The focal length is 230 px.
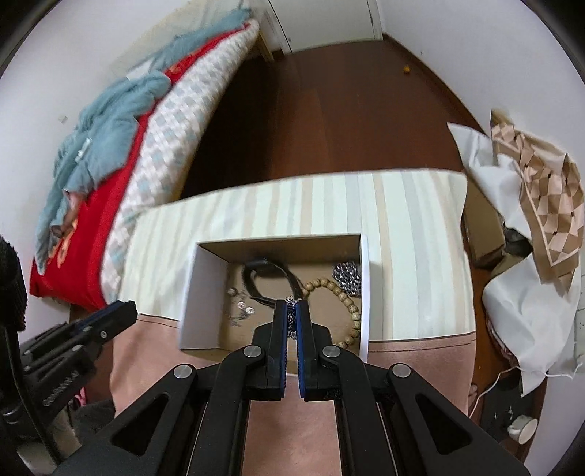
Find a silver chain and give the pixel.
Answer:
(291,311)

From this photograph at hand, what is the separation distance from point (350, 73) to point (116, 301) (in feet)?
5.239

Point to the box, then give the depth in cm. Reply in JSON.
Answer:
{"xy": [194, 293], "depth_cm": 22.6}

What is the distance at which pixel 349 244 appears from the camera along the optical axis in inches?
8.06

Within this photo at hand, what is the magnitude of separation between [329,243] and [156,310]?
284 millimetres

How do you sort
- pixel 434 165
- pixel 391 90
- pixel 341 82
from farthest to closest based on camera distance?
pixel 341 82 → pixel 391 90 → pixel 434 165

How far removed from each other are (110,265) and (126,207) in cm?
13.9

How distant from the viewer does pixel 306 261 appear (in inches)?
9.97

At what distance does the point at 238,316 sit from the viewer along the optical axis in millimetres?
264

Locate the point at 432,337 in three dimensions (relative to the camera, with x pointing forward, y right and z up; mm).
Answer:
(188, 148, -92)

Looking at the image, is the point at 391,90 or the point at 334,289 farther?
the point at 391,90

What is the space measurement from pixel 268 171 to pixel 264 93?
29.55 inches

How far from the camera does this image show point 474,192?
480 mm

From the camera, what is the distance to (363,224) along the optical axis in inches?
10.17

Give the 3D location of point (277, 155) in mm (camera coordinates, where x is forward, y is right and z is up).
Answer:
(966, -61, 428)

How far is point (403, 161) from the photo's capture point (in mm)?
768

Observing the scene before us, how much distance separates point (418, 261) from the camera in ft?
0.729

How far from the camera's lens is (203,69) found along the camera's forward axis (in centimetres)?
67.0
